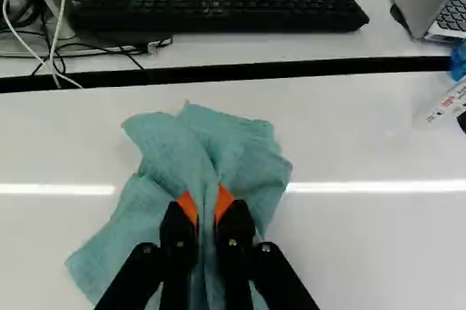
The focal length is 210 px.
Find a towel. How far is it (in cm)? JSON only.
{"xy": [199, 149], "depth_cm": 17.1}
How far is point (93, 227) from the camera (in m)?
0.21
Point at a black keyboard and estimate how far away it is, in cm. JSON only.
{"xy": [279, 8], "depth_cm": 31.6}
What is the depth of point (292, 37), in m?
0.33
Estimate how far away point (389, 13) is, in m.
0.35
